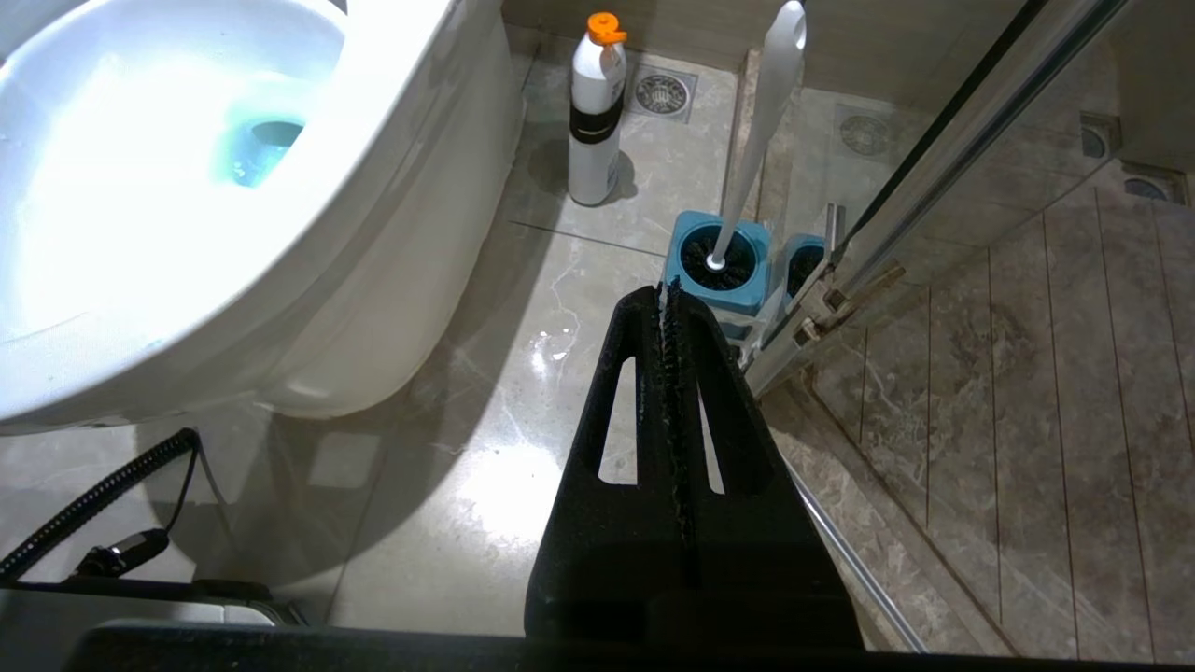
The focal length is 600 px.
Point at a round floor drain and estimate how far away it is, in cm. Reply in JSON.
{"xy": [661, 94], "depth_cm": 92.8}
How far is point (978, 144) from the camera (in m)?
0.277
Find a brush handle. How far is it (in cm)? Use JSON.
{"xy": [781, 63], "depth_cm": 39.4}
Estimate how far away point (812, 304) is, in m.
0.462
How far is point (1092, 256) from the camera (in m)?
0.842
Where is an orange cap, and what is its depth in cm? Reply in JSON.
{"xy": [608, 35], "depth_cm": 59.7}
